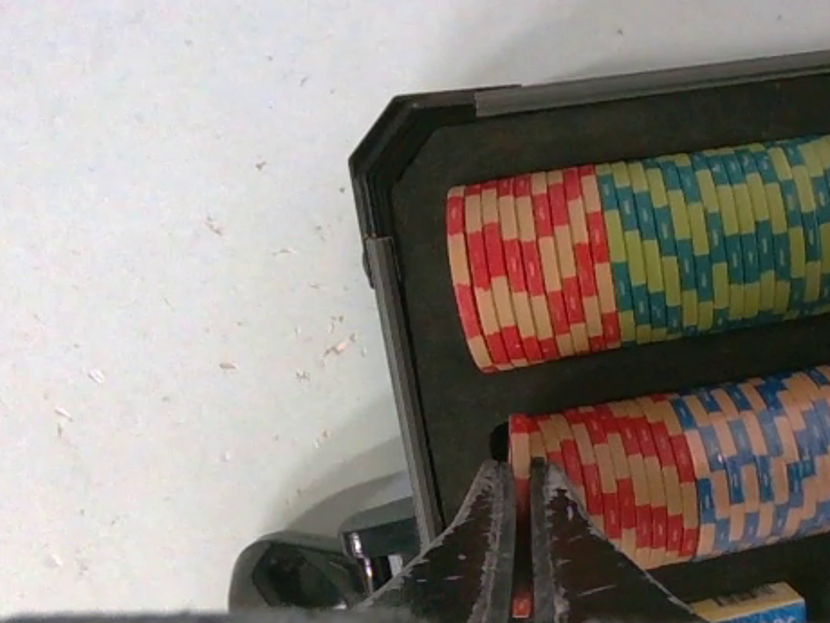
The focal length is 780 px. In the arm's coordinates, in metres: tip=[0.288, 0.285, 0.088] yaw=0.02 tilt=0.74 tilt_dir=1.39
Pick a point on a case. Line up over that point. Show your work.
Case: at (455, 138)
Going straight down, the gripper lands at: (480, 405)
Offset right in the image ≈ -0.011 m
Offset up in the image ≈ 0.065 m
Image right, in the arm's axes = (cos(yaw), sin(yaw)) = (cos(0.02), sin(0.02)) = (1.000, 0.020)
Image up, in the arm's axes = (-sin(yaw), cos(yaw)) = (-0.020, 1.000)
Move = offset right · image right + offset up · image up = -0.011 · (1.000, 0.020) + 0.065 · (-0.020, 1.000) = (-0.012, 0.065) m
New position = tip + move = (0.288, 0.285) + (-0.012, 0.065) = (0.276, 0.350) m
Distance to move = √((-0.012)² + 0.065²) = 0.066 m
Lined up already (within 0.02 m)? 0.066 ≥ 0.02, so no
